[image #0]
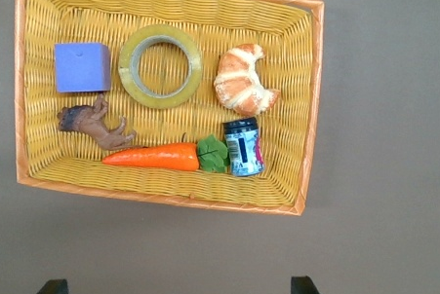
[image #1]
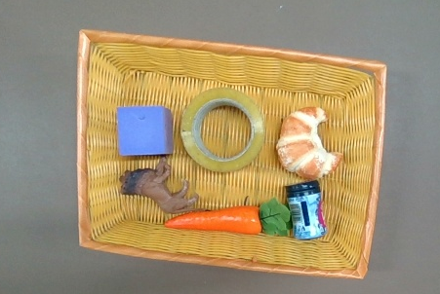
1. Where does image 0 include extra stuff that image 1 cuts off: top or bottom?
bottom
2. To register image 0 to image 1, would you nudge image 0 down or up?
down
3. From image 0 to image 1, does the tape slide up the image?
no
